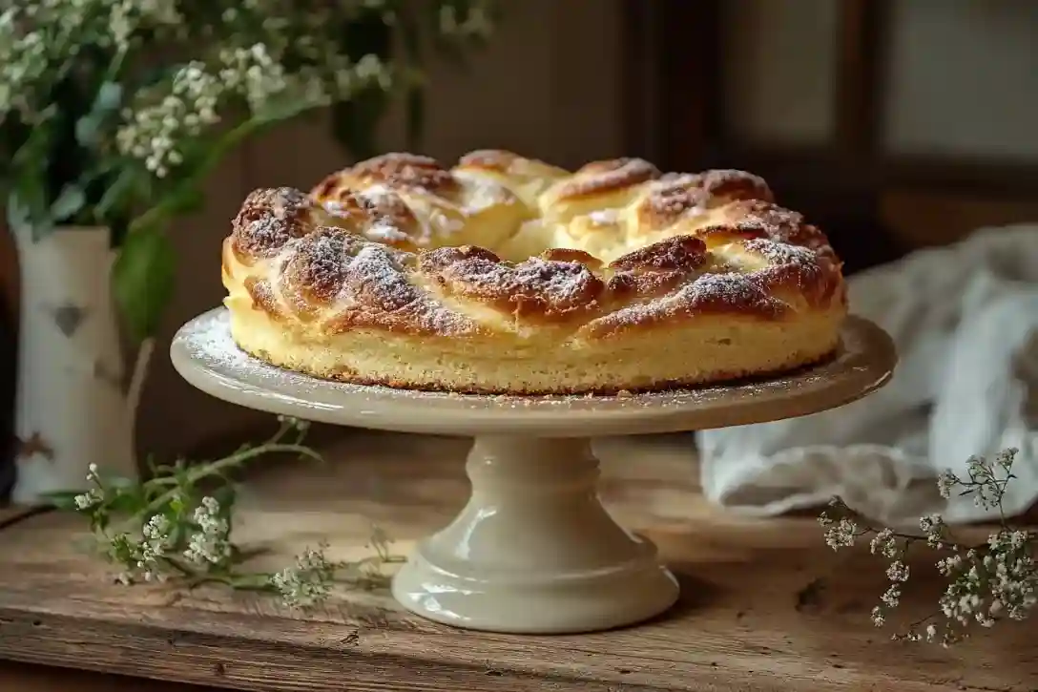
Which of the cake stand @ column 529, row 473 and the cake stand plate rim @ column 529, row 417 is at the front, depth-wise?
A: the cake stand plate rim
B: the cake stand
A
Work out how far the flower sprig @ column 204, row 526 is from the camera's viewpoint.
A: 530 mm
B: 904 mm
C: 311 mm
B
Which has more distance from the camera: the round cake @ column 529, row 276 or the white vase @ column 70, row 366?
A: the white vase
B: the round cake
A
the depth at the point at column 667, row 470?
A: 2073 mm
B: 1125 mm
B
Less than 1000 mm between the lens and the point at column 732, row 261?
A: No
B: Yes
B
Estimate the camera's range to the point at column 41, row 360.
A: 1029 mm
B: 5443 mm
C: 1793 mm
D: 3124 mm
A
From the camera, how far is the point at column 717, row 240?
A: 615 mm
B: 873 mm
B
